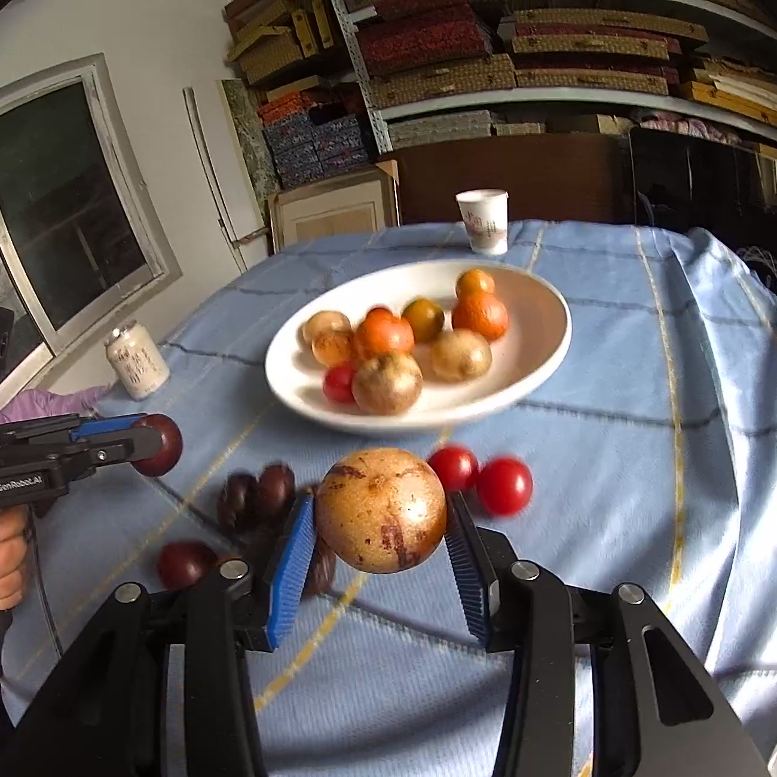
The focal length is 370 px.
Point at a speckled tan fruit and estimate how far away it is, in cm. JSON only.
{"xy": [380, 500], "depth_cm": 10.5}
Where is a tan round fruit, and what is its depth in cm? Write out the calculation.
Pixel: (387, 384)
Edge pixels: (354, 396), (421, 374)
Span in the image = √((421 - 354)² + (396 - 374)²) = 71 px
Physical span ≈ 4.5 cm
Distance from the camera = focal length · physical span / span in the image = 370 · 4.5 / 71 = 23.5 cm
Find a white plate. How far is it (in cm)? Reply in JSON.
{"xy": [533, 346], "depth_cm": 26.8}
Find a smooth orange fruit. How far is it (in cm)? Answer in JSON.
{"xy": [480, 311], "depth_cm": 26.2}
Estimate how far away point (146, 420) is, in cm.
19.7
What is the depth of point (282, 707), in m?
0.126
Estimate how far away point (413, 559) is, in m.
0.104
